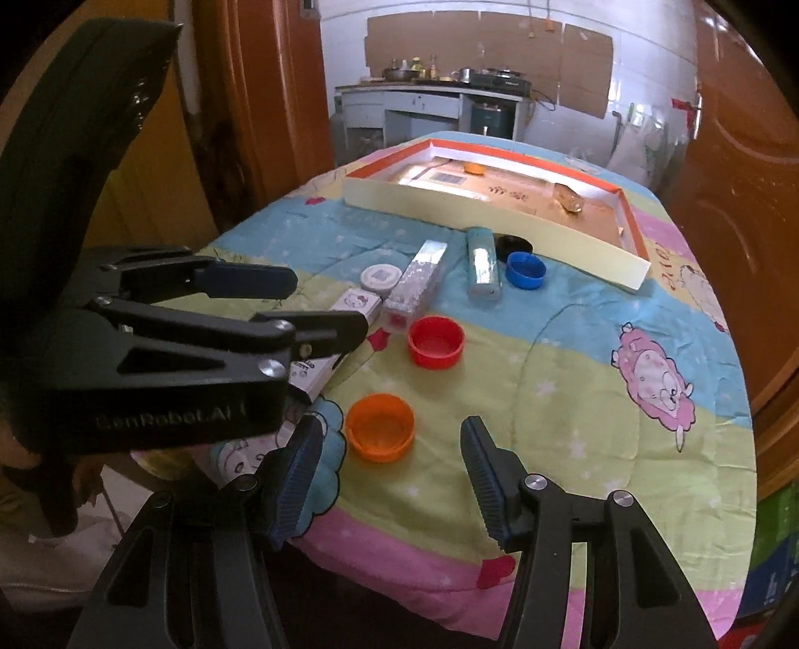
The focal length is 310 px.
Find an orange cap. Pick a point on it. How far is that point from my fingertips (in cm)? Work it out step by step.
Where the fingertips would meet: at (396, 427), depth ≈ 12.9 cm
Orange cap: at (380, 427), depth ≈ 13.8 cm
Forward = object depth − fingertip depth = 13.8 − 12.9 = 0.9 cm
Right of the fingertips ≈ -0.7 cm
Down from the fingertips ≈ 0.3 cm
Total distance = √(forward² + right² + down²) = √(0.9² + (-0.7)² + 0.3²) = 1.2 cm
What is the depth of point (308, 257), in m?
0.238
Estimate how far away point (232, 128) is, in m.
0.257
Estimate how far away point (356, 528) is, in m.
0.110
